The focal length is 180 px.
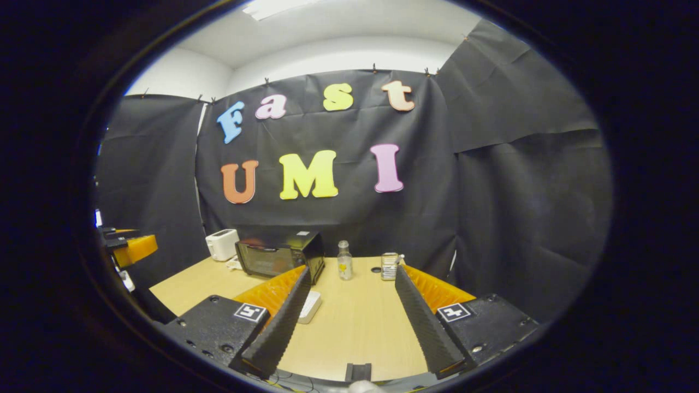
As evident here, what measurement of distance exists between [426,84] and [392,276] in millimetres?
1283

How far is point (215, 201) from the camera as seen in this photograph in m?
1.058

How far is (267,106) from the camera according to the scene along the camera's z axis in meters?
0.968

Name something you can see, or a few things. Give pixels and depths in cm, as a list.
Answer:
- worktop [355, 327]: 36.9 cm
- oven [278, 256]: 60.5 cm

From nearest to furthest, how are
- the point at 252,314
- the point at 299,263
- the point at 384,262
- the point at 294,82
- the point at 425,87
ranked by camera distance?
the point at 252,314 < the point at 299,263 < the point at 384,262 < the point at 425,87 < the point at 294,82

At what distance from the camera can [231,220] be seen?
106.4 cm

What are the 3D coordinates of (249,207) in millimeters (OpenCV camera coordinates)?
(-669, 47, 1042)

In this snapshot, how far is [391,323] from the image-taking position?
370 millimetres

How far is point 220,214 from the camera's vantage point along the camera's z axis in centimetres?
106.8

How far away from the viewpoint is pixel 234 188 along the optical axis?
3.414 ft

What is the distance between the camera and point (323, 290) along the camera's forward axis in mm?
586

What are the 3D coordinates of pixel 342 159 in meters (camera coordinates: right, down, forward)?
(-0.043, -0.274, 0.984)

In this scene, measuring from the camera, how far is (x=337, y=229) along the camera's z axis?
100.1cm

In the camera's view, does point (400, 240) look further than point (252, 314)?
Yes

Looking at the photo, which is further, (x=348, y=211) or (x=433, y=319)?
(x=348, y=211)

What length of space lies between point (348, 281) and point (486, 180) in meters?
0.800

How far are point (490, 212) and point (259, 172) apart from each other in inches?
51.79

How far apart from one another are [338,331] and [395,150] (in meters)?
0.963
